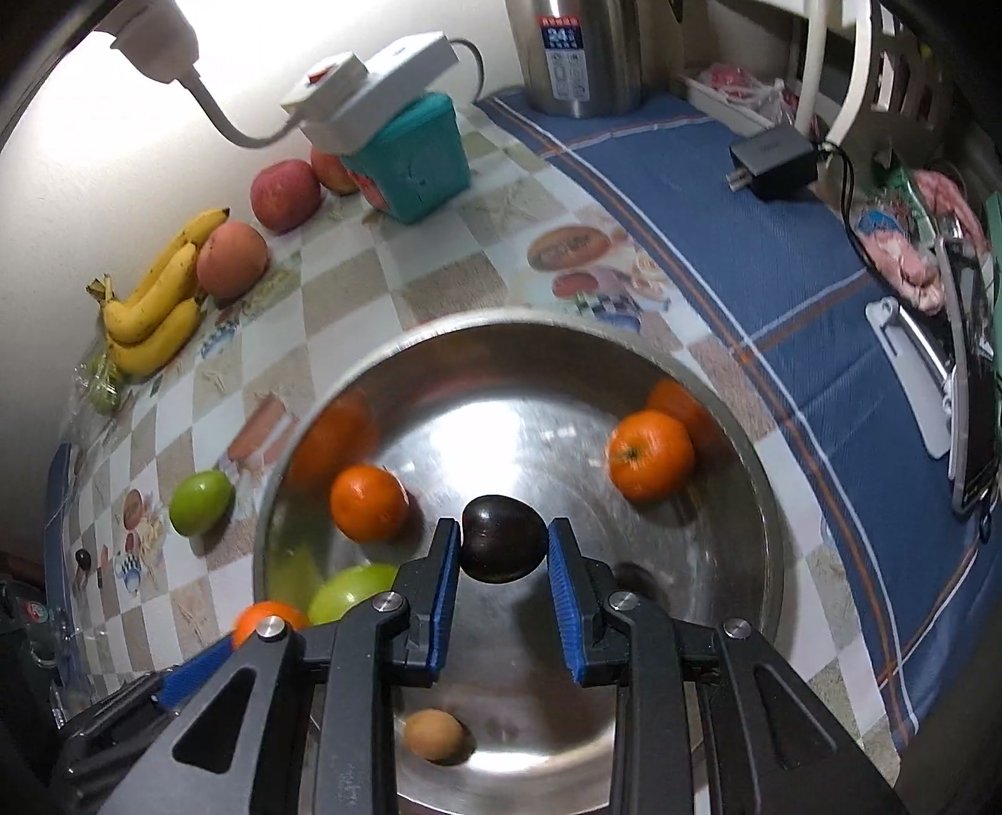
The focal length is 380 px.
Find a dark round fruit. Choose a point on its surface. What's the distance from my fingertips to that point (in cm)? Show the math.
Where the fingertips would meet: pixel (502, 537), depth ≈ 12.9 cm
Dark round fruit: pixel (506, 538), depth ≈ 11.2 cm
Ahead = object depth - fingertip depth = 11.2 - 12.9 = -1.7 cm
Right of the fingertips ≈ 0.1 cm
Down from the fingertips ≈ -0.4 cm
Total distance = √(ahead² + right² + down²) = √((-1.7)² + 0.1² + (-0.4)²) = 1.7 cm
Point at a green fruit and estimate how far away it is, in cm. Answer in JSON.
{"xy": [203, 496], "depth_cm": 18.8}
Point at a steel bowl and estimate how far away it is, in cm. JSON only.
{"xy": [506, 400], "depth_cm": 18.8}
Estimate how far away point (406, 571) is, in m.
0.09
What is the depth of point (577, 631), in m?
0.07
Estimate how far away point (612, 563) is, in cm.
15.5
